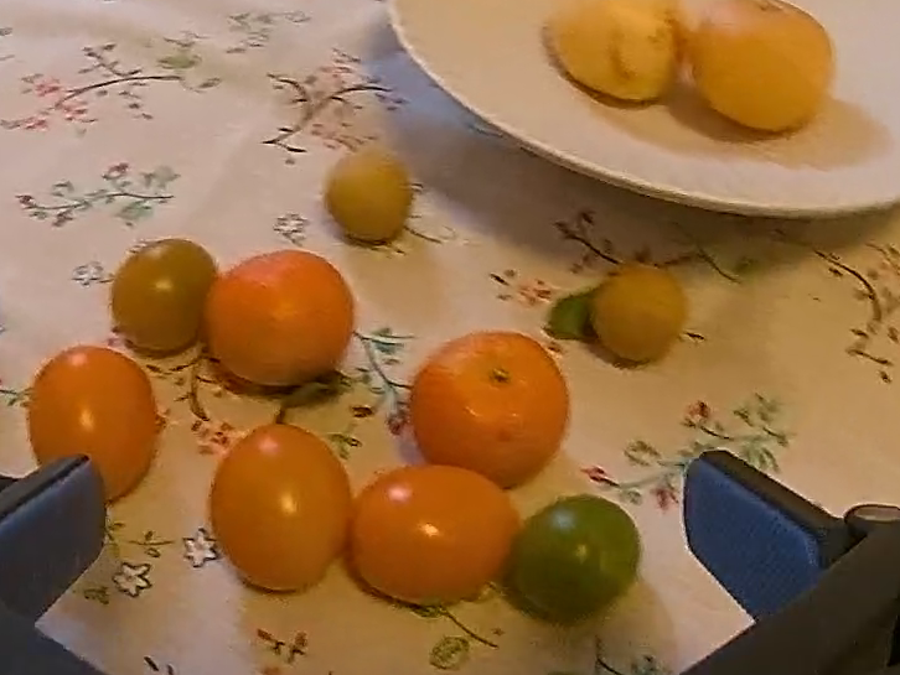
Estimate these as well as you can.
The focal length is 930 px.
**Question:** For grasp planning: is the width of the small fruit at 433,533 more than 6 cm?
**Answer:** Nope

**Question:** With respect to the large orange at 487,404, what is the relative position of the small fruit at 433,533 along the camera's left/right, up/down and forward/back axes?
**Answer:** Left by 1.3 cm, then down by 2.5 cm, then back by 1.7 cm

